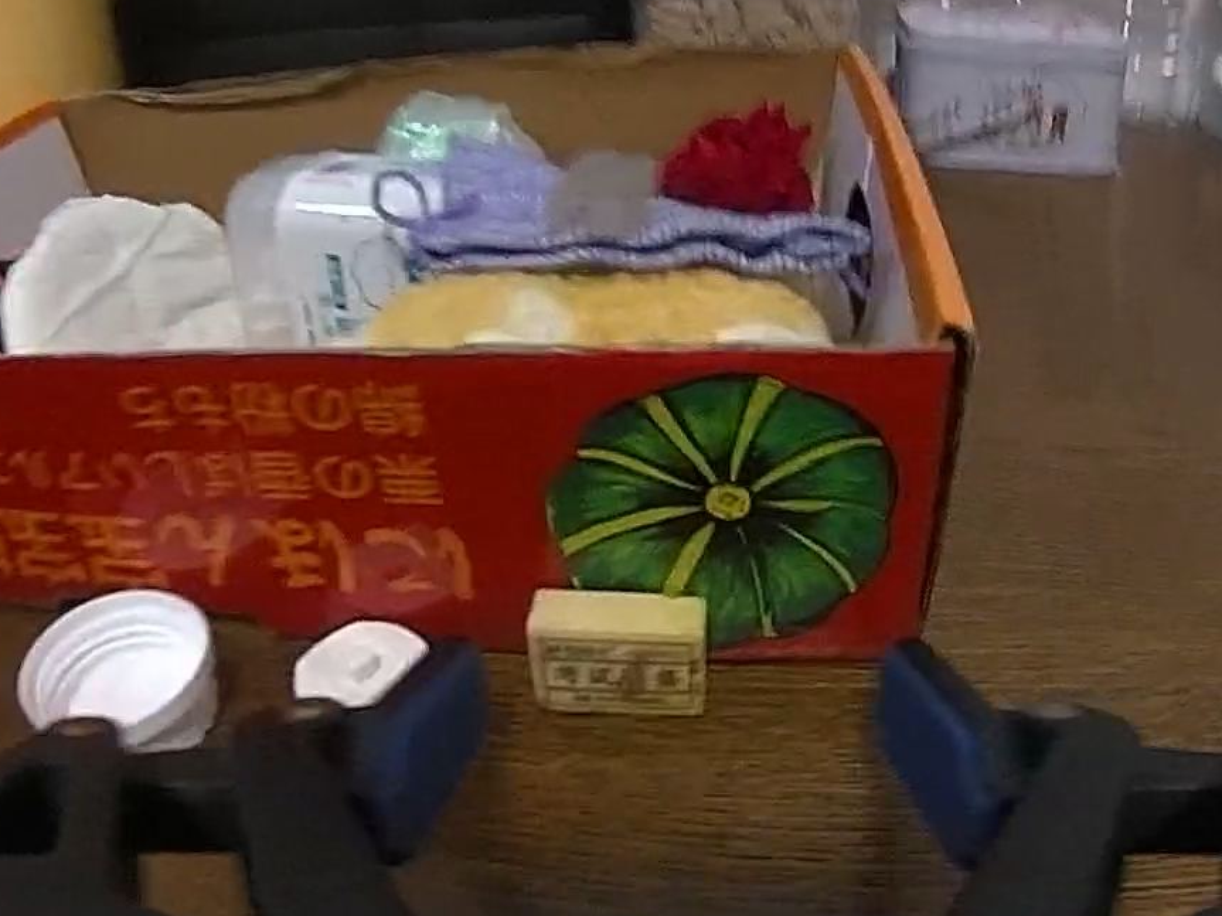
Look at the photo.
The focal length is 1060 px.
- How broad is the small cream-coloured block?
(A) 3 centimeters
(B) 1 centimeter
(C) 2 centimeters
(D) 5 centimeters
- A
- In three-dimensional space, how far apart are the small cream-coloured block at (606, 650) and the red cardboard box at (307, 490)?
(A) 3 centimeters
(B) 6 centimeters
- B
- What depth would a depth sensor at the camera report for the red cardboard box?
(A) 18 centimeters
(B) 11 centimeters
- A
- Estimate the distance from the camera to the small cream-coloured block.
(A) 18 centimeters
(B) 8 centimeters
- A
